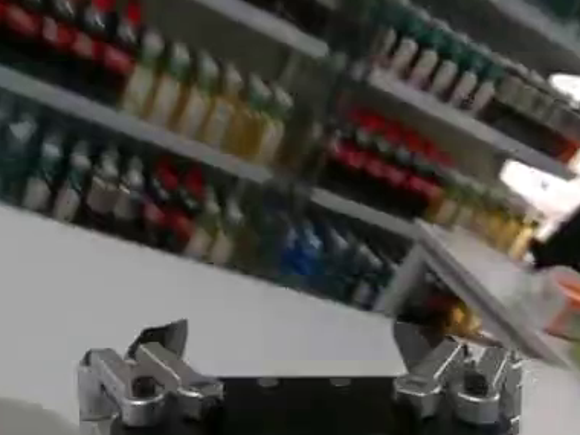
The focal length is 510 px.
the spot at (5, 38) z-depth (centimeters) ... 108
depth reading for the spot at (118, 147) (centimeters) ... 139
depth at the spot at (573, 20) (centimeters) ... 156
the spot at (215, 173) observed depth (centimeters) ... 151
depth to the spot at (226, 26) (centimeters) ... 150
the spot at (280, 277) depth (centimeters) ... 149
distance from camera to the spot at (246, 232) (centimeters) ... 142
